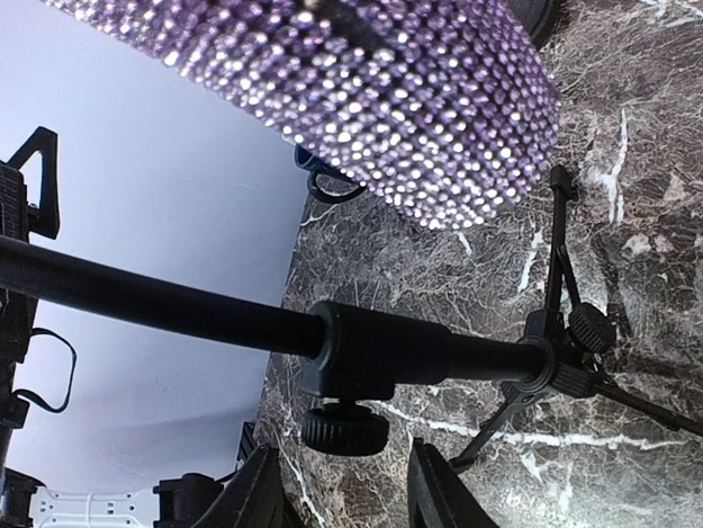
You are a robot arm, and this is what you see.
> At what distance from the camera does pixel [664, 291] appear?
14.2 cm
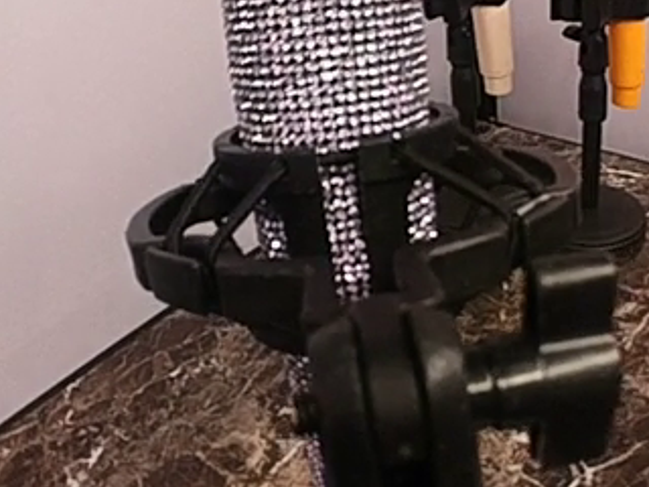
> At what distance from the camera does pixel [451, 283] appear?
11.2 cm
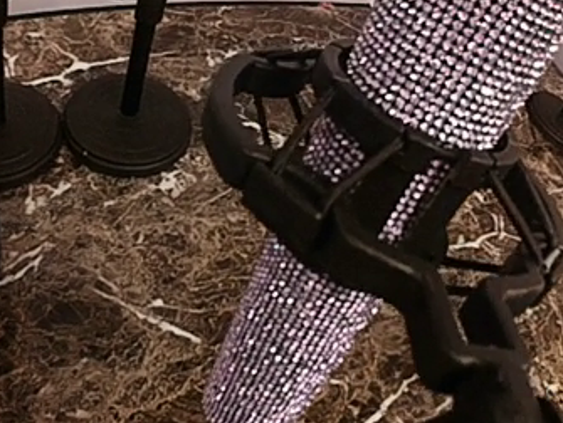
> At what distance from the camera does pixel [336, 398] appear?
40.2 cm
